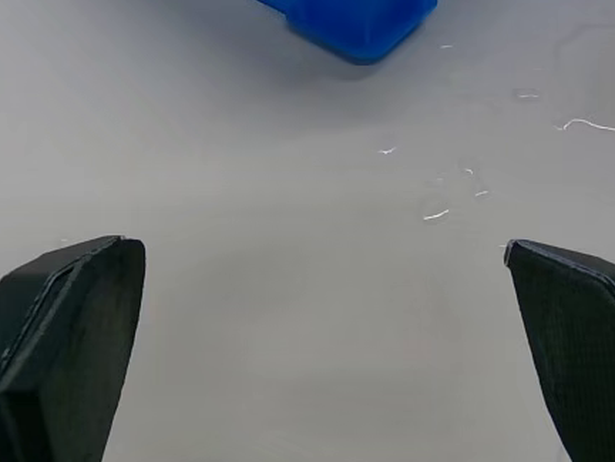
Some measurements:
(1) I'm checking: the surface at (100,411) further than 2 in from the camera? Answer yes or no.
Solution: yes
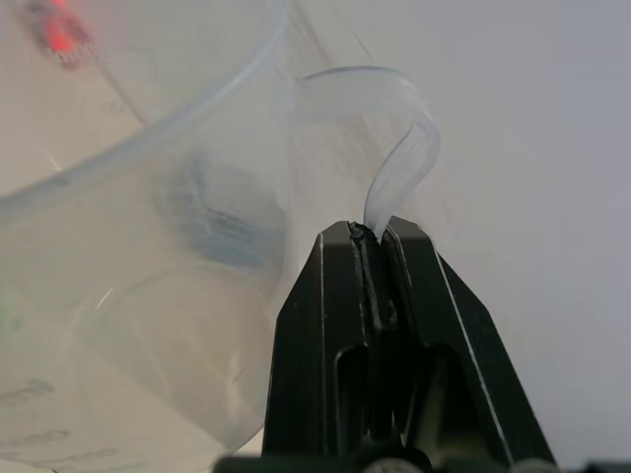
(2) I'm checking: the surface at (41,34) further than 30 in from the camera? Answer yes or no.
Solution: no
